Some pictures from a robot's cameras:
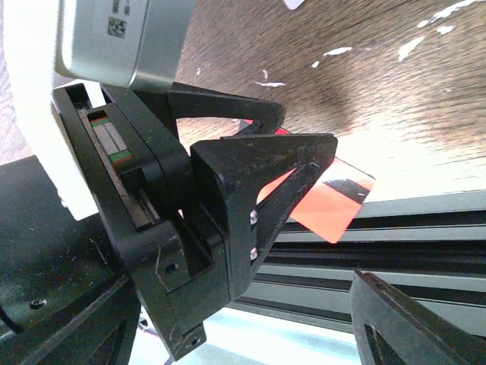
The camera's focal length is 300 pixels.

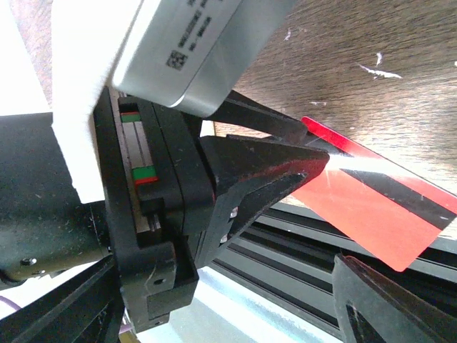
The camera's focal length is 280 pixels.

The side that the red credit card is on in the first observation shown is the right.
